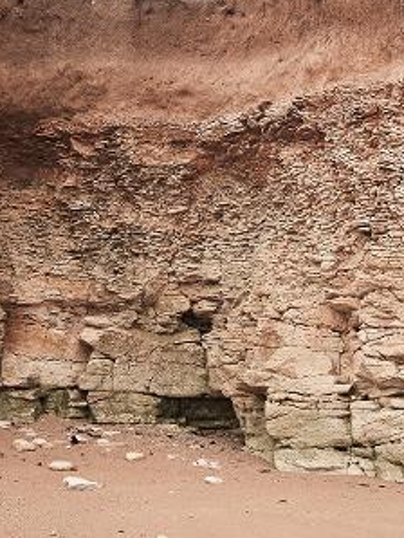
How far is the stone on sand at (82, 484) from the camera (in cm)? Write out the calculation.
Edges: (62, 481), (97, 485)
True size ≈ 22.8 cm
Size in pixels = √((97 - 62)² + (485 - 481)²) = 35 px
Focal length ≈ 980 px
Distance = focal length × true size / size in pixels = 980 × 22.8 / 35 = 638.4 cm
